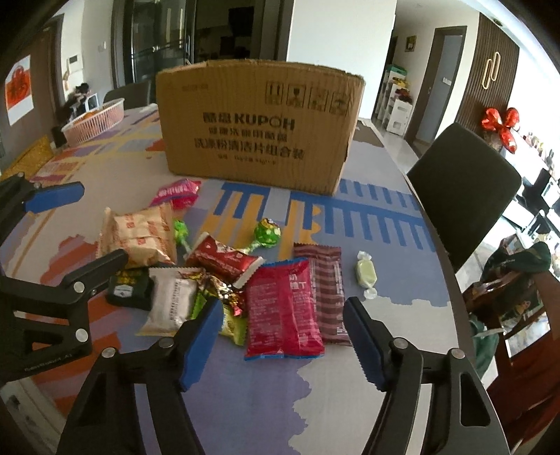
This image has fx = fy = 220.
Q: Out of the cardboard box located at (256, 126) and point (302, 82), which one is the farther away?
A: the cardboard box located at (256, 126)
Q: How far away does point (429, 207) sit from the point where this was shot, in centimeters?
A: around 59.3 cm
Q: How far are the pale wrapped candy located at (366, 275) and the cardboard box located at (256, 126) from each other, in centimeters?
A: around 18.4 cm
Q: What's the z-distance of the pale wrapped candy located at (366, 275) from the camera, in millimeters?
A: around 182 mm
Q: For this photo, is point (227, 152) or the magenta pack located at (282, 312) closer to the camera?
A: the magenta pack located at (282, 312)
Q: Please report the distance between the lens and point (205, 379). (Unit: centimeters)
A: around 12.2 cm
